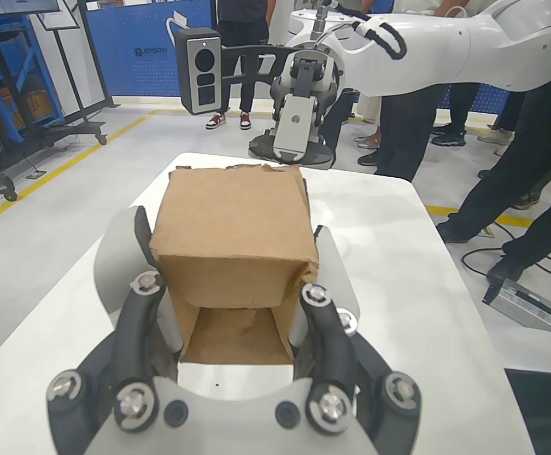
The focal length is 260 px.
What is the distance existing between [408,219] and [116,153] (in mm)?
2249

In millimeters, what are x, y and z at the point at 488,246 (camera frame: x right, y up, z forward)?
(1085, -96, 1448)

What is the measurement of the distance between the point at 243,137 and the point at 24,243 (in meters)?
1.807

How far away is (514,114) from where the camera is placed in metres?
2.393

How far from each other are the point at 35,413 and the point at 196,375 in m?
0.166

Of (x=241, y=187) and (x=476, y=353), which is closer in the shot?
(x=241, y=187)

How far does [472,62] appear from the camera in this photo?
0.323 m

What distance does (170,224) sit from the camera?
9.9 cm

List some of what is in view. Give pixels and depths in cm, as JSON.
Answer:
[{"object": "carton", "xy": [230, 210], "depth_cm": 10.7}, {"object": "grey floor", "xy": [64, 221], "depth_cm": 131.7}, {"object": "blue partition", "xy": [135, 46], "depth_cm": 260.7}]

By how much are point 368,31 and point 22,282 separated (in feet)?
4.871

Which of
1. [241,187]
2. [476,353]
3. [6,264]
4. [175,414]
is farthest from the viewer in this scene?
[6,264]

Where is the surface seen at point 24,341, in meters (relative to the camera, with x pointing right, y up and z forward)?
(-0.303, -0.140, 0.263)

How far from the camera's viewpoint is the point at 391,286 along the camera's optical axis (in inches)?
16.14

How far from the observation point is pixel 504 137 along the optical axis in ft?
8.375

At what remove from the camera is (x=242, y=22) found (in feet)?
6.261

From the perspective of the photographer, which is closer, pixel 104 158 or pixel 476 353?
pixel 476 353

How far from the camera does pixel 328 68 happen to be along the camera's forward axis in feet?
0.709

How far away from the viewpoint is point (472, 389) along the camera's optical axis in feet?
0.995
